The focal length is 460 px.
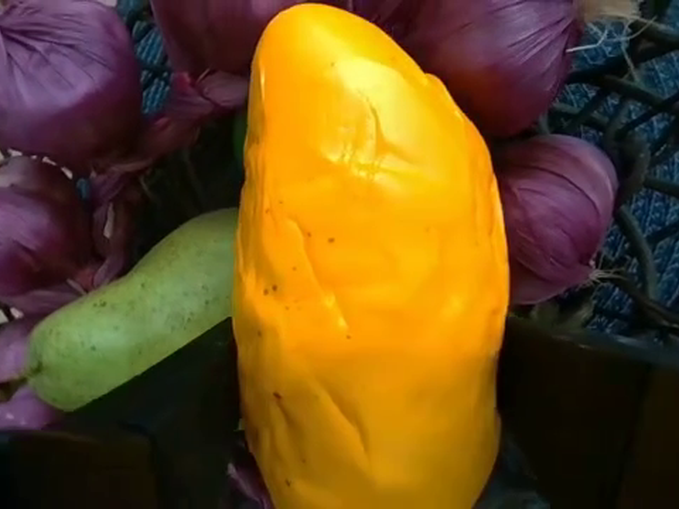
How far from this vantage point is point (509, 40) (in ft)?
0.341

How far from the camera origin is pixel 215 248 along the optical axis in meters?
0.115

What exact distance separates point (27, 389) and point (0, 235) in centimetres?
4.6

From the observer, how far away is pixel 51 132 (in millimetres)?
114

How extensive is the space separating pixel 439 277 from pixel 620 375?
0.030 m

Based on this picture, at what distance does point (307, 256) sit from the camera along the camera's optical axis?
78mm

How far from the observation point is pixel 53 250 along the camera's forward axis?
0.129 meters

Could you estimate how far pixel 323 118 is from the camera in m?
0.077

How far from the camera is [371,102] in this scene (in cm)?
7.7

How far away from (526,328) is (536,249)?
0.037 m

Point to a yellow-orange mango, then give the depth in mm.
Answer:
(371, 255), 77 mm

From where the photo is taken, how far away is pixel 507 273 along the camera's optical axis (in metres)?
0.093

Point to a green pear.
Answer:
(129, 325)

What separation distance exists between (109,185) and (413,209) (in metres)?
0.103

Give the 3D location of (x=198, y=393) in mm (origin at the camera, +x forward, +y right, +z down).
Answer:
(71, -22, 22)

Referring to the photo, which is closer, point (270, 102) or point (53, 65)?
point (270, 102)

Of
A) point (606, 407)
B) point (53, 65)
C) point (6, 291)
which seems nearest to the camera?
point (606, 407)

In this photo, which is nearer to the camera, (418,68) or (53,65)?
(418,68)

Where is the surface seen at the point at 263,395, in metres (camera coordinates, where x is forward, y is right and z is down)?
(0.083, -0.014, 0.026)
